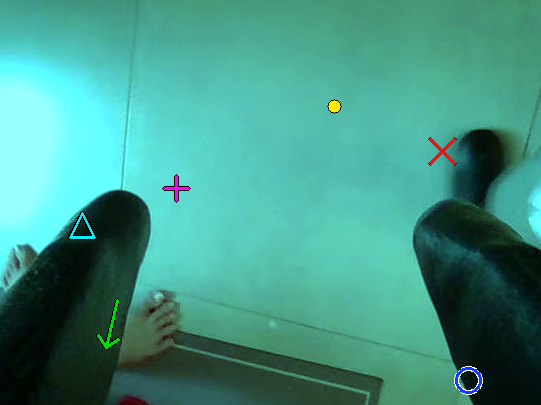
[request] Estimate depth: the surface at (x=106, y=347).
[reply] ~7.3 cm
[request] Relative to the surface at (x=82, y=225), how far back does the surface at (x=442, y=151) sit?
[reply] ~50.4 cm
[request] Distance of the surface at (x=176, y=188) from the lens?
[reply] ~65.6 cm
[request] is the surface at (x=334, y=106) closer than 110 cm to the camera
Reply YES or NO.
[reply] YES
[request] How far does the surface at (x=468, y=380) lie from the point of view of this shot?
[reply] ~8.0 cm
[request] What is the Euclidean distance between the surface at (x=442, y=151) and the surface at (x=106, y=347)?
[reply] ~57.7 cm
